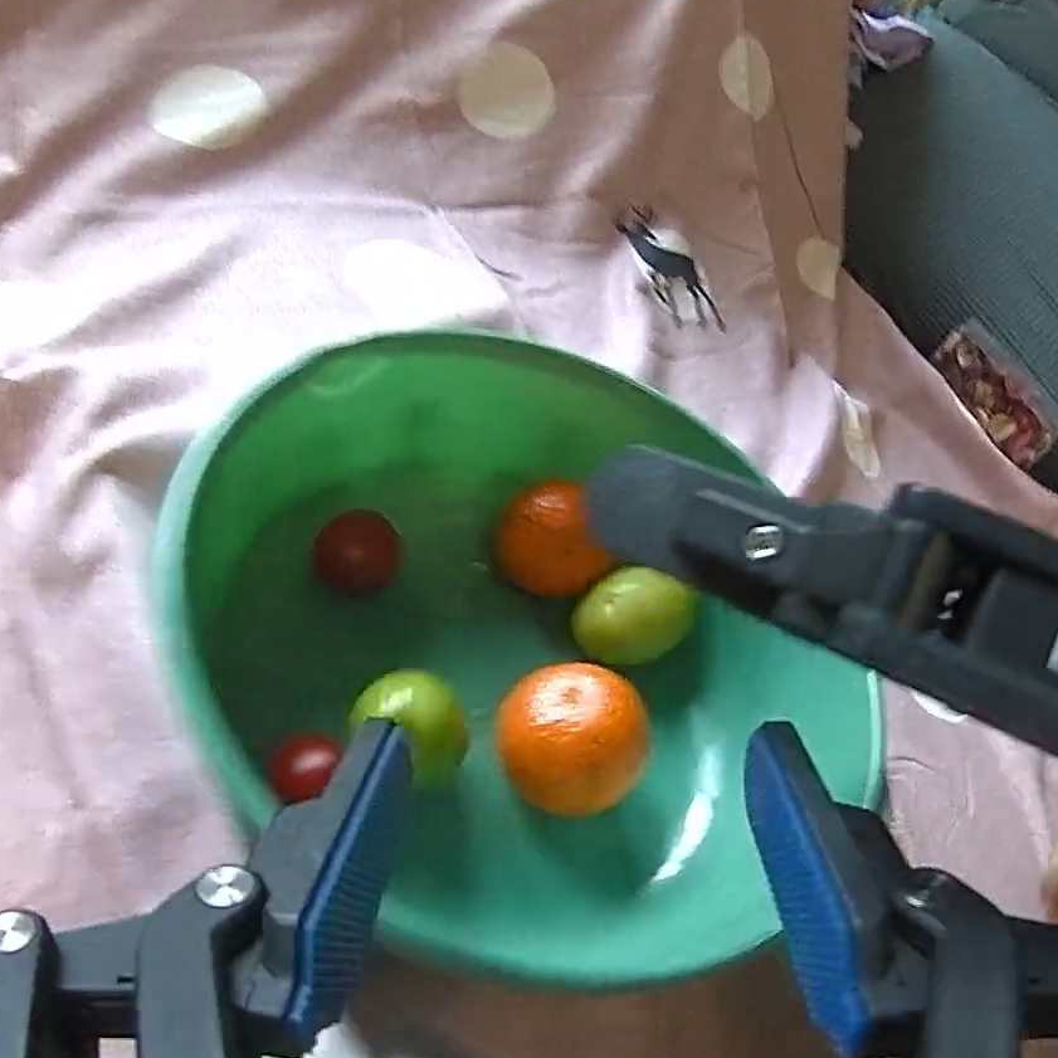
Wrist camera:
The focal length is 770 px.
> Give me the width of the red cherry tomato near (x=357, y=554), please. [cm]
2.9 cm.
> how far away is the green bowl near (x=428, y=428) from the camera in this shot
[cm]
26.7 cm.
